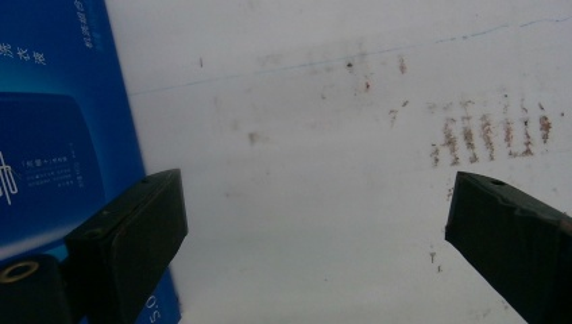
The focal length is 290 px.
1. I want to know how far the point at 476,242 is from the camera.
Looks like 8.2 centimetres.
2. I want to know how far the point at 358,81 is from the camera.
Looks like 18.3 centimetres.
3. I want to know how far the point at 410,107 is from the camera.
Looks like 18.3 centimetres.
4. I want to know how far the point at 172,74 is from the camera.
Looks like 19.1 centimetres.
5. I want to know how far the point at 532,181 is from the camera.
Looks like 18.4 centimetres.
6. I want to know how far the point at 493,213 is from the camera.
Looks like 7.6 centimetres.
